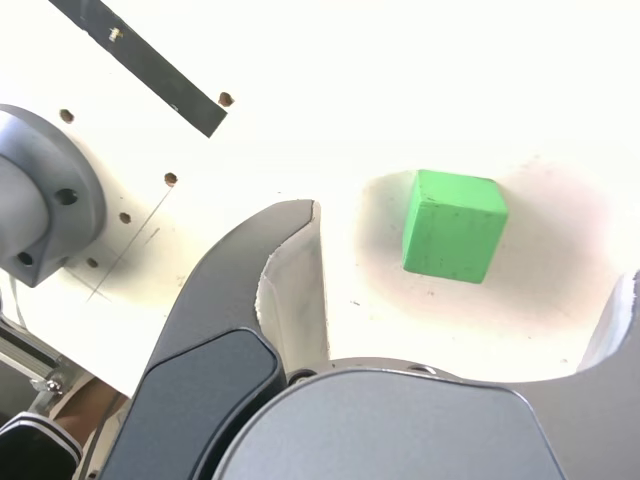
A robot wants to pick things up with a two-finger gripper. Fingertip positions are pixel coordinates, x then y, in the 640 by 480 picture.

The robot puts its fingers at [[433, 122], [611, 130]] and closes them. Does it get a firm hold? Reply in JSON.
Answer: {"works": false, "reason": "misses"}

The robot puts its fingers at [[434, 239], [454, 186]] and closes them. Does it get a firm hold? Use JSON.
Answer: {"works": false, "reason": "too_narrow"}

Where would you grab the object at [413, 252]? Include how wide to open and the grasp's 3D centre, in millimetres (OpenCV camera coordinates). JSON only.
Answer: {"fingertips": [[368, 201], [522, 240]], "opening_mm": 85, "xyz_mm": [69, -10, 210]}

